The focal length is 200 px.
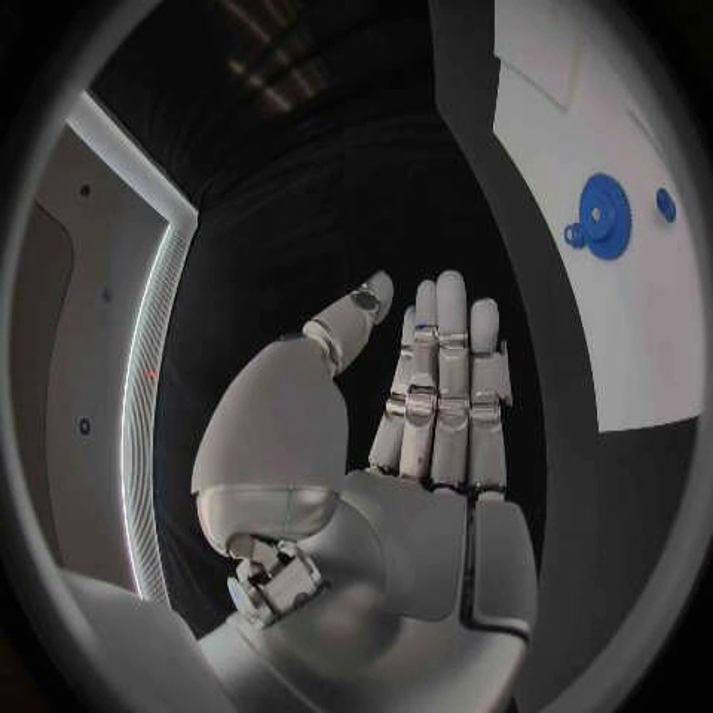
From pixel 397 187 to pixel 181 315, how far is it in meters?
1.48

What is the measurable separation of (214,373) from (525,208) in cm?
117.5

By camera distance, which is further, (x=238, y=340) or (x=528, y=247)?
(x=238, y=340)

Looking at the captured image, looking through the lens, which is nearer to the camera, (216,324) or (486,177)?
(486,177)

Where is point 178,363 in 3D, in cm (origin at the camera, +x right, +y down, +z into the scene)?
(-116.4, 3.0, 101.0)

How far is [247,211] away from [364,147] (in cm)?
74.6

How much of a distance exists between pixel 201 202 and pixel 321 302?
1.63 metres

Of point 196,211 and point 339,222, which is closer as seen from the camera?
point 339,222

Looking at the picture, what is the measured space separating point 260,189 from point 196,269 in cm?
64.9

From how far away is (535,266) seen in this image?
0.684 ft

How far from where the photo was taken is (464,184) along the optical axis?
0.61 metres

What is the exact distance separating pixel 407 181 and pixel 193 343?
1.30 metres

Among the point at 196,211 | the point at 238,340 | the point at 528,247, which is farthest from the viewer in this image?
the point at 196,211

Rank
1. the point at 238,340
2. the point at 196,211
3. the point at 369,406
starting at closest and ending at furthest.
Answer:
1. the point at 369,406
2. the point at 238,340
3. the point at 196,211

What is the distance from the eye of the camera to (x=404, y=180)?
0.69 metres

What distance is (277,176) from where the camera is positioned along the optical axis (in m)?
0.98

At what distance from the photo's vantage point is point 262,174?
1.05m

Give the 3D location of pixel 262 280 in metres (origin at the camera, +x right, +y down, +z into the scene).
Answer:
(-0.441, -0.281, 0.840)

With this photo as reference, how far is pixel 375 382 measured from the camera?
1.922 feet

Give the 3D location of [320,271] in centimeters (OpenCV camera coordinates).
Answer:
(-14.8, -26.1, 73.6)

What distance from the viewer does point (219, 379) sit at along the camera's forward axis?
2.746 feet

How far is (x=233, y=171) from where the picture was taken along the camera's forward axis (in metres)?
1.09

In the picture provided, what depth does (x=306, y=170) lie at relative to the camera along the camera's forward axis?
893 millimetres
